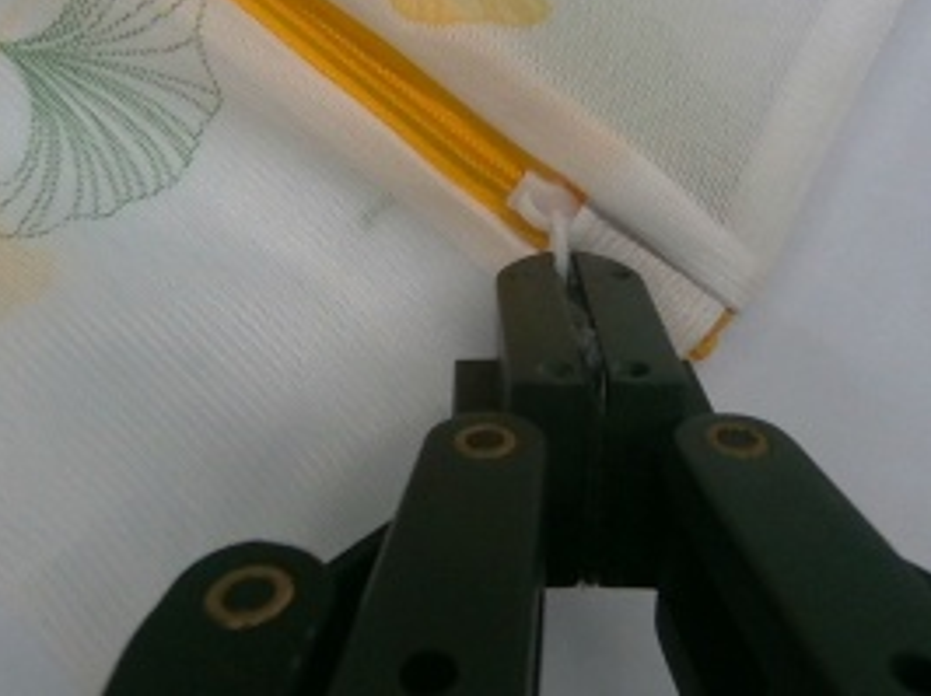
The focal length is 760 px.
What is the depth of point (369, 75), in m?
0.125
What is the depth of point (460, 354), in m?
0.105
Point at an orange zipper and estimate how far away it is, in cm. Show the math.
Pixel: (320, 29)
Edge pixels: (301, 55), (339, 9)
Size in pixels = sqrt((339 - 301)^2 + (55 - 9)^2) = 60 px
Actual size ≈ 1.0 cm
Depth = focal length * actual size / size in pixels = 760 * 1.0 / 60 = 12.7 cm
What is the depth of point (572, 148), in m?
0.103
